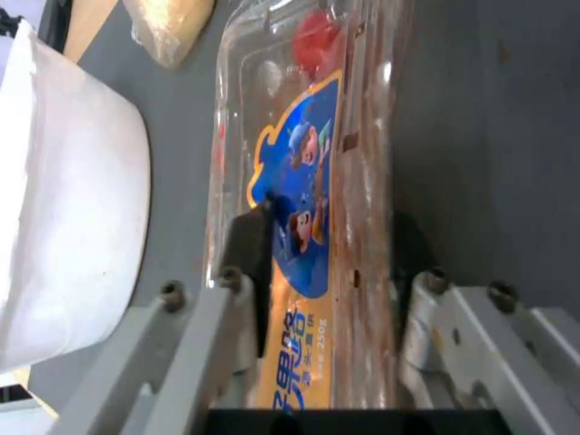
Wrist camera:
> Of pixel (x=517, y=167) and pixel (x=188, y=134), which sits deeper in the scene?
Pixel (x=188, y=134)
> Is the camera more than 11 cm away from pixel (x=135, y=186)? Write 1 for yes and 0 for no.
1
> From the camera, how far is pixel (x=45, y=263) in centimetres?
19 cm
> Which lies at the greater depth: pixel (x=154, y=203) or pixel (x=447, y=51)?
Pixel (x=154, y=203)
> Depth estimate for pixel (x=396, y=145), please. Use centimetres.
13 cm
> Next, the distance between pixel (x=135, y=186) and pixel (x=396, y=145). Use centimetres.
21 cm
